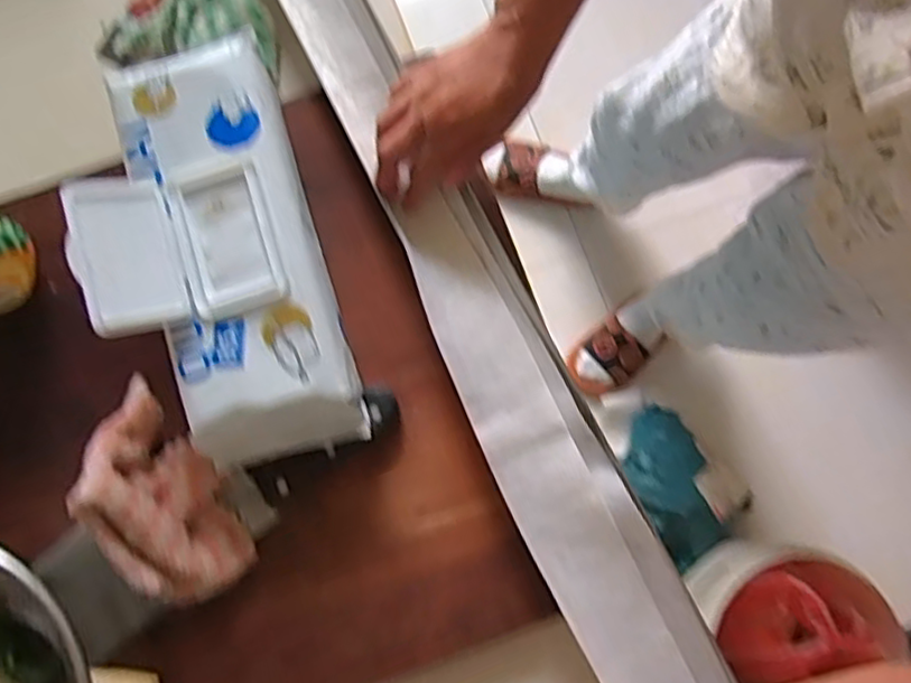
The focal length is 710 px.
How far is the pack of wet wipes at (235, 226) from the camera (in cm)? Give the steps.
Endpoints: (140, 64), (257, 465)
Actual size: about 27.9 cm
Apparent size = sqrt((257 - 140)^2 + (465 - 64)^2) = 418 px
Distance from the camera = focal length * actual size / apparent size = 710 * 27.9 / 418 = 47.4 cm
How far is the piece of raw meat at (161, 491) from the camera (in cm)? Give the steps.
Endpoints: (97, 428), (226, 590)
Actual size: about 14.1 cm
Apparent size = sqrt((226 - 97)^2 + (590 - 428)^2) = 207 px
Distance from the camera = focal length * actual size / apparent size = 710 * 14.1 / 207 = 48.4 cm
